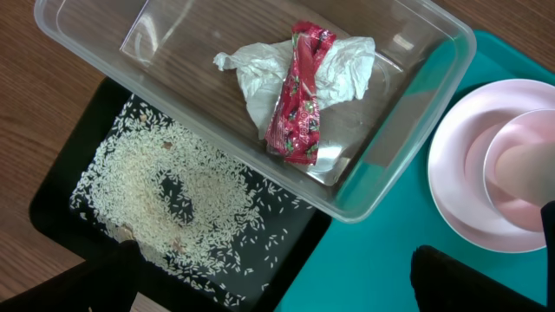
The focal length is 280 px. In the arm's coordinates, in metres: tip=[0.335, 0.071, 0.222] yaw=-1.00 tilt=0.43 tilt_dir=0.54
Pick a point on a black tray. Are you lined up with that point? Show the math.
Black tray: pixel (58, 224)
Spot straight below the gripper: (274, 182)
Offset right in the image ≈ -0.238 m
Offset up in the image ≈ -0.049 m
Image right, in the arm's axes = (cos(yaw), sin(yaw)) = (cos(-1.00), sin(-1.00)) = (0.540, -0.841)
Image up, in the arm's axes = (-sin(yaw), cos(yaw)) = (0.841, 0.540)
Move = offset right × image right + offset up × image up = -0.238 × (0.540, -0.841) + (-0.049) × (0.841, 0.540) = (-0.170, 0.174) m
Goal = tip + move = (0.335, 0.071) + (-0.170, 0.174) = (0.165, 0.245) m
Length of the move = √((-0.170)² + 0.174²) = 0.243 m
Lined up (within 0.02 m)? 0.243 ≥ 0.02, so no
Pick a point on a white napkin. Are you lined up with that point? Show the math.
White napkin: pixel (261, 61)
Spot straight below the gripper: (274, 182)
Offset right in the image ≈ -0.014 m
Offset up in the image ≈ 0.118 m
Image right, in the arm's axes = (cos(yaw), sin(yaw)) = (cos(-1.00), sin(-1.00)) = (0.540, -0.841)
Image up, in the arm's axes = (-sin(yaw), cos(yaw)) = (0.841, 0.540)
Move = offset right × image right + offset up × image up = -0.014 × (0.540, -0.841) + 0.118 × (0.841, 0.540) = (0.092, 0.075) m
Goal = tip + move = (0.335, 0.071) + (0.092, 0.075) = (0.427, 0.146) m
Length of the move = √(0.092² + 0.075²) = 0.119 m
Lined up (within 0.02 m)? 0.119 ≥ 0.02, so no
